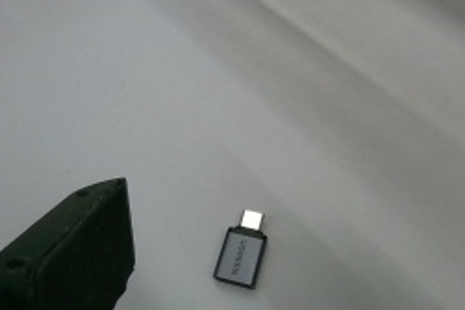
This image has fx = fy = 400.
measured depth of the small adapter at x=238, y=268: 0.14 m.
